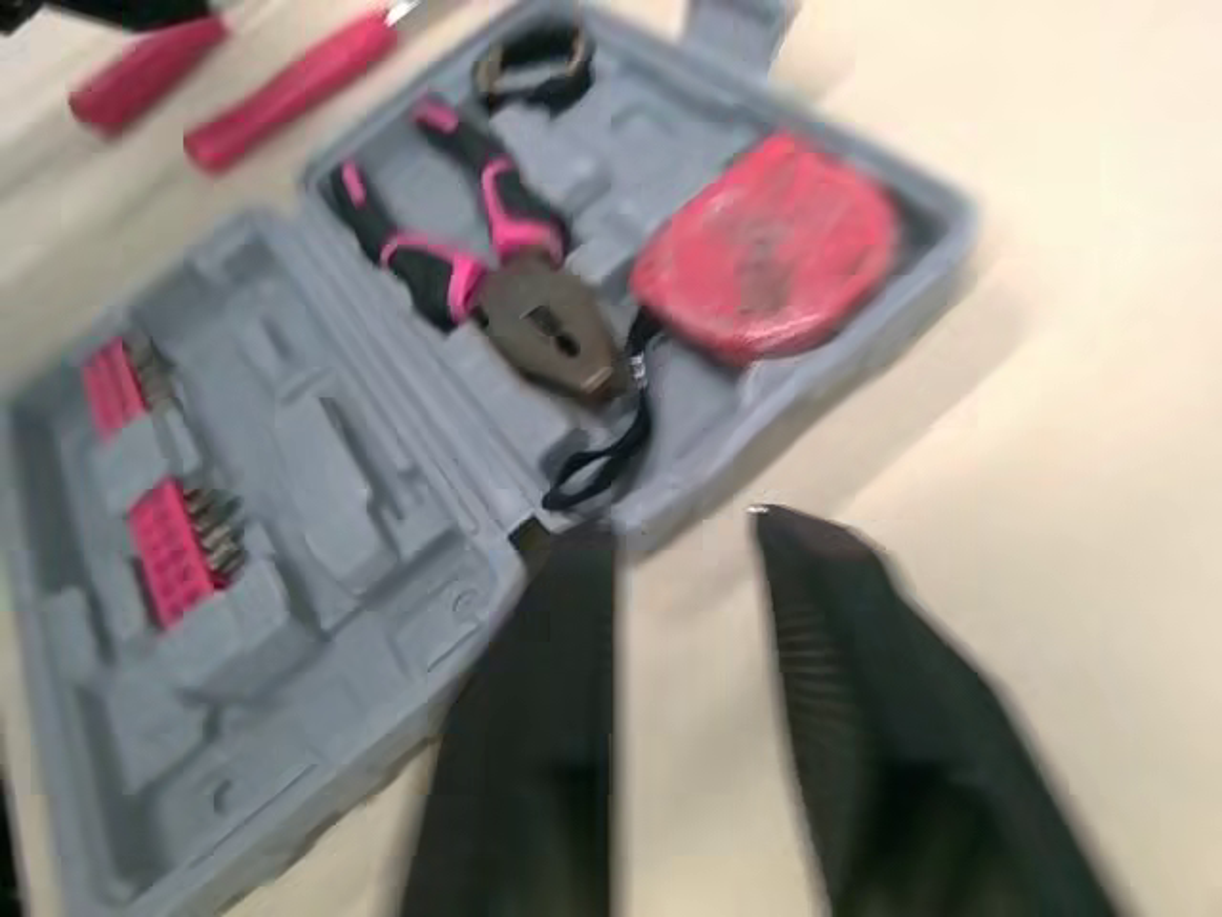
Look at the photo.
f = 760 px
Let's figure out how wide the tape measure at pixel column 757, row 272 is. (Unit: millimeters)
Side to side, the width of the tape measure at pixel column 757, row 272 is about 63 mm.

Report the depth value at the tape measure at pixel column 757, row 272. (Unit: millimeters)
The tape measure at pixel column 757, row 272 lies at roughly 189 mm from the camera.

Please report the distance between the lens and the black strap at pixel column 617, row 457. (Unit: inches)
The camera is separated from the black strap at pixel column 617, row 457 by 7.3 in.

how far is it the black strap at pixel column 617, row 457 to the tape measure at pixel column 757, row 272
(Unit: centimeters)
A string stretched from the black strap at pixel column 617, row 457 to the tape measure at pixel column 757, row 272 would measure 5.8 cm.

